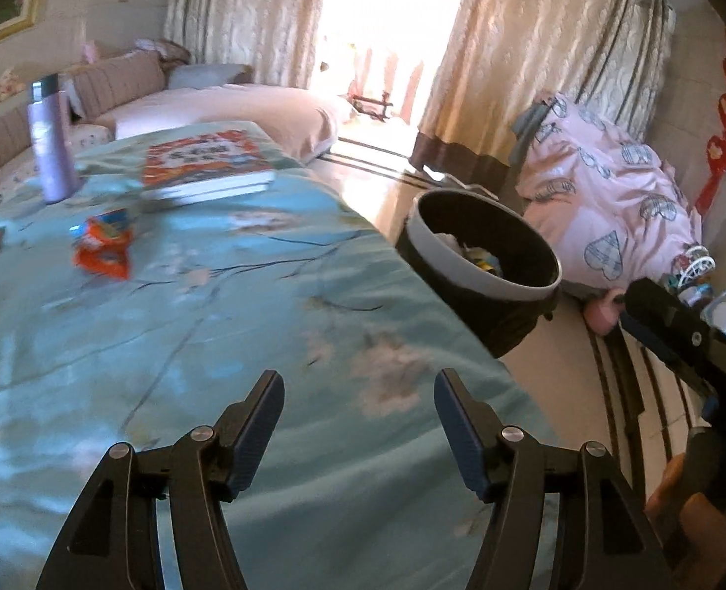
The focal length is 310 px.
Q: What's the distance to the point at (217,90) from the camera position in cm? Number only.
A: 132.2
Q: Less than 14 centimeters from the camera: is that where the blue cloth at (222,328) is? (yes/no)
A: No
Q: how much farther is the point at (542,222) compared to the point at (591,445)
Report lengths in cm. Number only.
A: 97.3
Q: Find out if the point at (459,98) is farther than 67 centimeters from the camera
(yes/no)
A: Yes
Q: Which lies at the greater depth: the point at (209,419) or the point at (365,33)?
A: point at (365,33)
